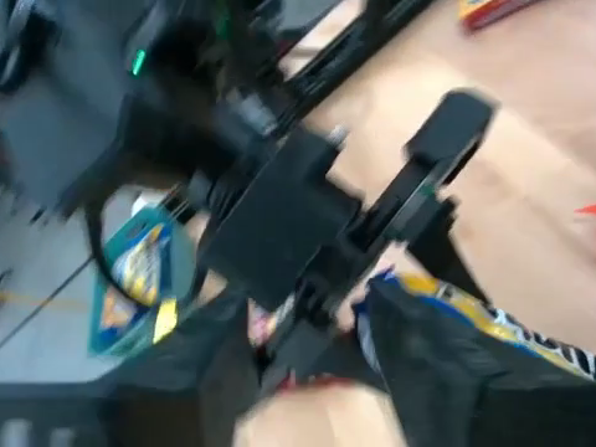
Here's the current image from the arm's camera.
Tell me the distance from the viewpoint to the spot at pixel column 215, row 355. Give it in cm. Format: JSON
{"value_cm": 6.3}
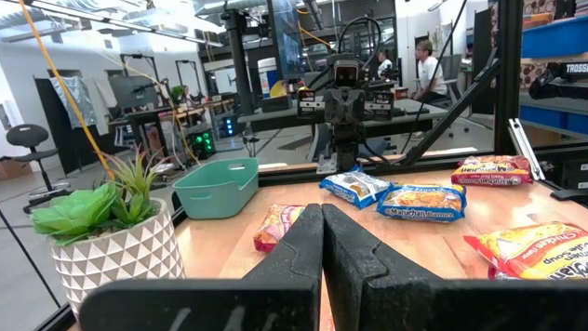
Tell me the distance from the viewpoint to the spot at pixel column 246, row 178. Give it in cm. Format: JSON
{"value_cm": 77.9}
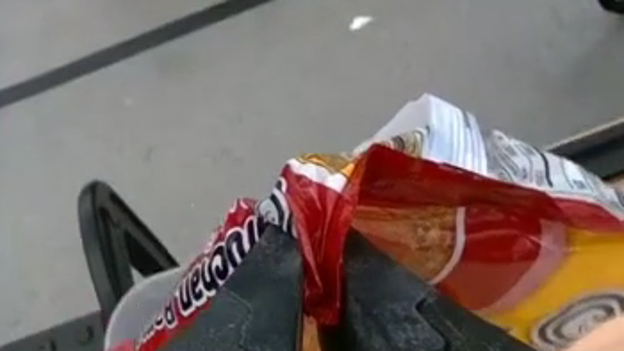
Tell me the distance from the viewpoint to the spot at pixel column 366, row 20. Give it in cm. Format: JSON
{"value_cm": 148.6}
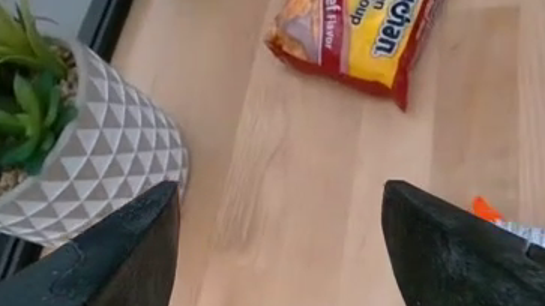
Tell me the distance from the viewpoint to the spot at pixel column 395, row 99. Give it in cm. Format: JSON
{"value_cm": 31.7}
